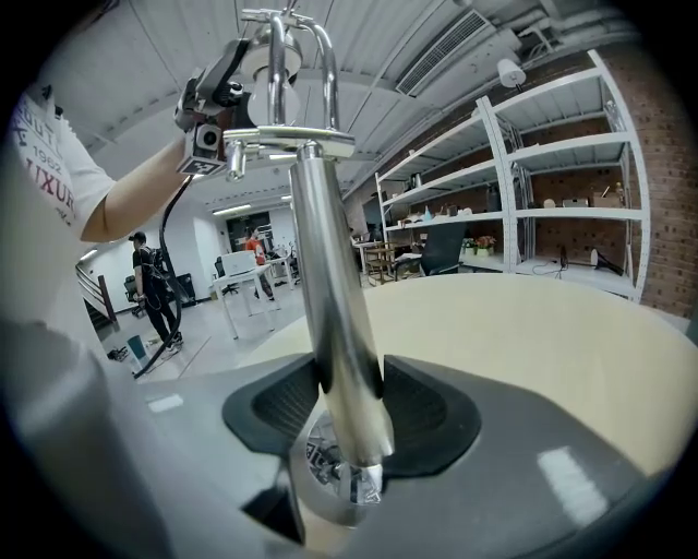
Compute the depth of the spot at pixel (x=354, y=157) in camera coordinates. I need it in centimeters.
308.6 cm.
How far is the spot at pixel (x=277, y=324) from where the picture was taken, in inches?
88.8 in.
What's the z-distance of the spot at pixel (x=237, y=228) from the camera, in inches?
181.2 in.
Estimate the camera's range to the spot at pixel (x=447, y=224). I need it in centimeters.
137.5 cm.
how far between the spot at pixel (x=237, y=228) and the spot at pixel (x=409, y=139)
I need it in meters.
5.309 m.
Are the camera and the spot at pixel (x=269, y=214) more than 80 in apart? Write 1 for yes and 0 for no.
1
